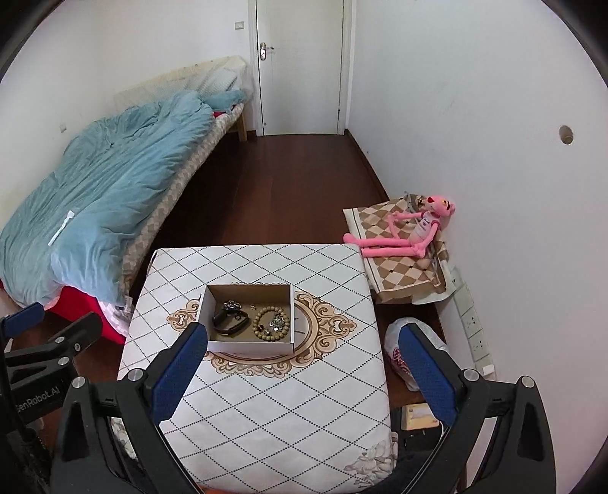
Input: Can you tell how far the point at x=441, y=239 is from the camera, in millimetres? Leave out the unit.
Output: 810
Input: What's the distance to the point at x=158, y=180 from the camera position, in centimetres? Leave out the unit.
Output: 72.5
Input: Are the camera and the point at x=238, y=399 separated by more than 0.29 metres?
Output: yes
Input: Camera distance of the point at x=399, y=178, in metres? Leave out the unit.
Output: 1.183
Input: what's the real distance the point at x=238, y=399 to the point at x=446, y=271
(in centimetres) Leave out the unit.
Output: 80.5
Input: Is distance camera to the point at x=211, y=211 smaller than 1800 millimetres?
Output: yes
